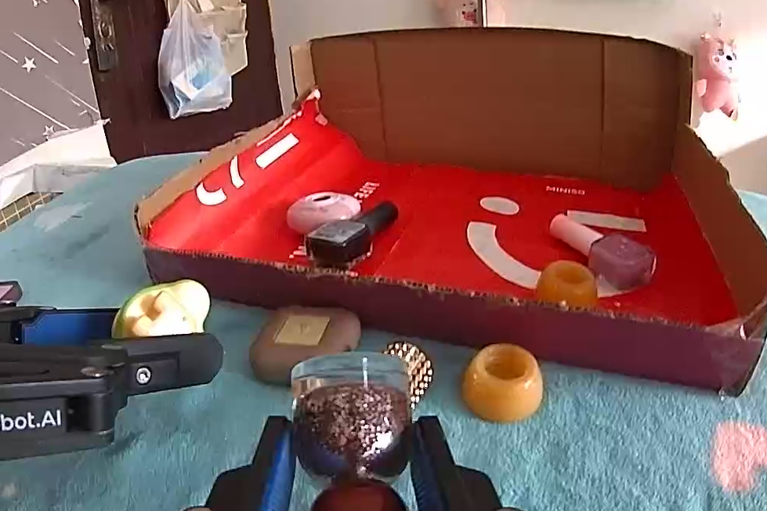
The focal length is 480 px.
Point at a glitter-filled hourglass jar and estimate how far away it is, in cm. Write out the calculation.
Location: (354, 424)
Endpoints: (292, 415), (412, 415)
Apparent size = 412 − 292 = 120 px
Real size ≈ 2.8 cm
Depth = focal length × real size ÷ apparent size = 480 × 2.8 ÷ 120 = 11.2 cm
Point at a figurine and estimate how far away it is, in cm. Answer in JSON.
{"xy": [162, 310], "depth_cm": 16.3}
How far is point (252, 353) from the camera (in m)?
0.229
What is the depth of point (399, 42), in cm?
39.7
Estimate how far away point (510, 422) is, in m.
0.194
